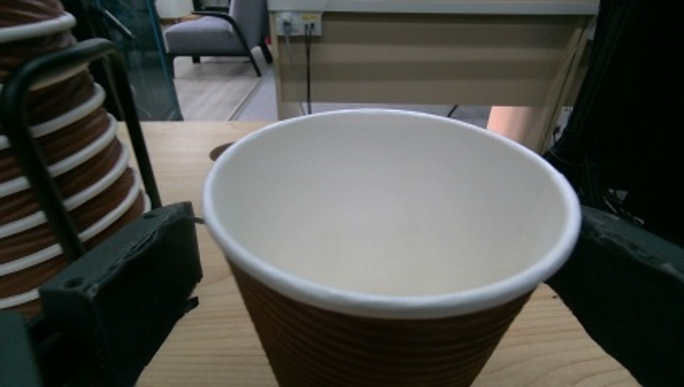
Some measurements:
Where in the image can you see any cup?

<386, 218>

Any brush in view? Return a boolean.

false

